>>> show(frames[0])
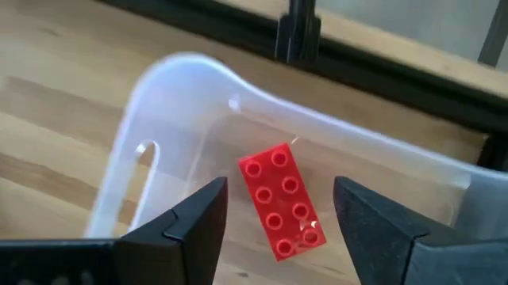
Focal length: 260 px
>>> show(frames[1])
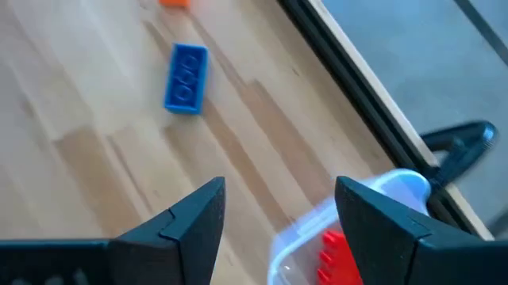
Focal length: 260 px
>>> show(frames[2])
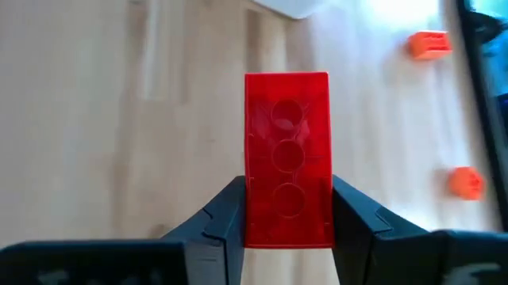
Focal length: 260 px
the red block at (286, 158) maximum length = 6 centimeters.
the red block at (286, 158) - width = 3 centimeters.
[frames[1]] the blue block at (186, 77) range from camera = 25 centimeters.
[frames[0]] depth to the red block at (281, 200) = 15 centimeters.
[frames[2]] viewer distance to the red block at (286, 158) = 9 centimeters.
